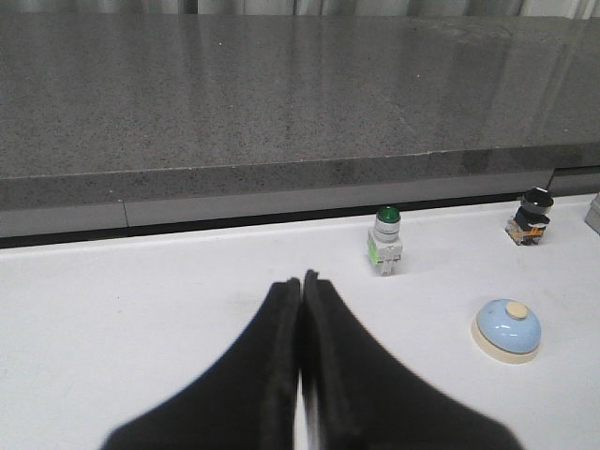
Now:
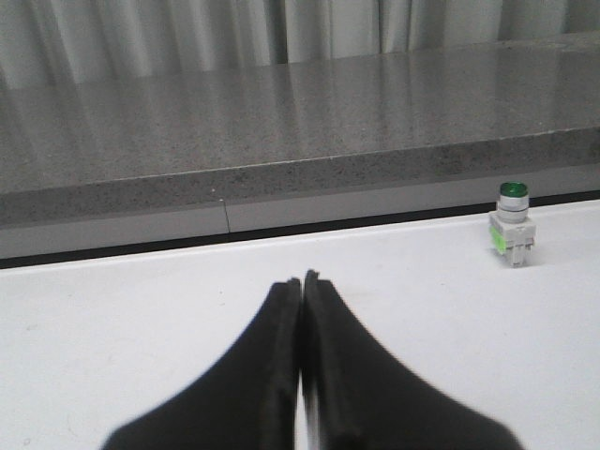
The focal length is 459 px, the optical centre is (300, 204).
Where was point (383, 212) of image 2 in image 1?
[280, 212]
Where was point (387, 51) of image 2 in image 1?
[301, 12]
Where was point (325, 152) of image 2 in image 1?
[227, 158]
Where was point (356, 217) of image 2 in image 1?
[255, 215]
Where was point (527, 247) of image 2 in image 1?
[395, 260]
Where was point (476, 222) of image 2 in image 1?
[360, 225]
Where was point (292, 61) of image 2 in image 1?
[202, 12]
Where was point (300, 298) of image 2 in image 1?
on the gripper
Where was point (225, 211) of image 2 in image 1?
[123, 207]
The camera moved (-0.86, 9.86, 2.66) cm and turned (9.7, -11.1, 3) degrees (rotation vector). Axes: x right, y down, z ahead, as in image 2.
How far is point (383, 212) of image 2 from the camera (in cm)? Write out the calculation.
In image 1: (280, 212)
Lens distortion: small
With the camera's turn undone = (280, 212) rotated by (-9.7, 11.1, -3) degrees = (373, 290)
Shift in y = 290 − 212 = 78 px
Pixels from centre = 290 − 204 = 86 px
Depth = (focal length × move down − pixels from centre × move ahead) ÷ shift = (459 × 9.86 − 86 × 2.66) ÷ 78 = (4525.74 − 228.76) ÷ 78 = 4296.98 ÷ 78 = 55.1 cm
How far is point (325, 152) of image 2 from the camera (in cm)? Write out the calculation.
In image 1: (227, 158)
Lens distortion: small
With the camera's turn undone = (227, 158) rotated by (-9.7, 11.1, -3) degrees = (317, 238)
Shift in y = 238 − 152 = 86 px
Pixels from centre = 238 − 204 = 34 px
Depth = (focal length × move down − pixels from centre × move ahead) ÷ shift = (459 × 9.86 − 34 × 2.66) ÷ 86 = (4525.74 − 90.44) ÷ 86 = 4435.3 ÷ 86 = 51.6 cm
